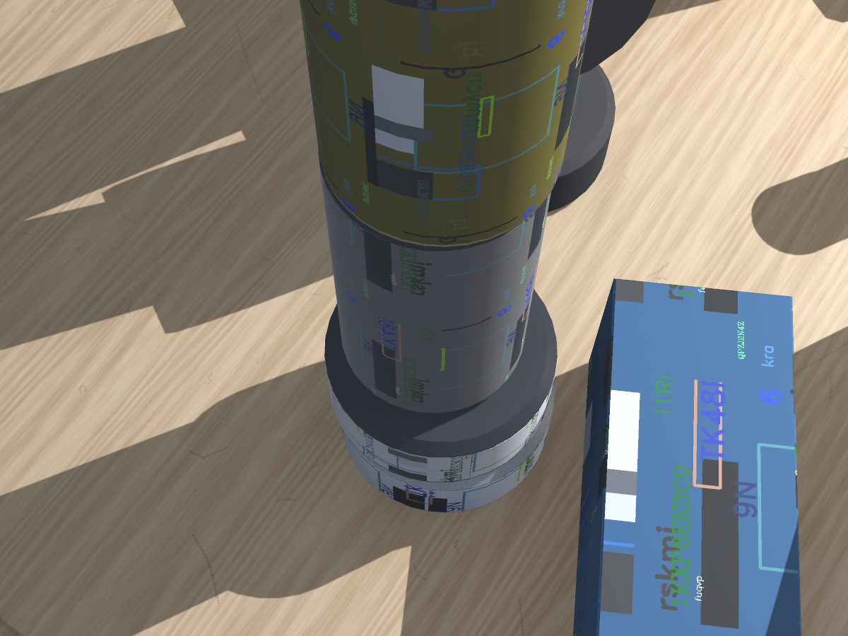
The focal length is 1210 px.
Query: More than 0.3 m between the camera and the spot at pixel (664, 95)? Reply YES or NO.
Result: YES
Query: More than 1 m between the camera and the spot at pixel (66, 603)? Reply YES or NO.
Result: NO
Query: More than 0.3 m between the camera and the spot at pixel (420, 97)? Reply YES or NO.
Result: NO
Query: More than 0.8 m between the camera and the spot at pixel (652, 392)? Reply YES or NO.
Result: NO
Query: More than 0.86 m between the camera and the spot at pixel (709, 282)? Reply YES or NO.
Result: NO
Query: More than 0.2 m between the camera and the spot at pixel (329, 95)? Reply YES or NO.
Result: YES
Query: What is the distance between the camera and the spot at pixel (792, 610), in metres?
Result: 0.392
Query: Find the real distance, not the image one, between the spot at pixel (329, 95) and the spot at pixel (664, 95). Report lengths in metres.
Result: 0.333
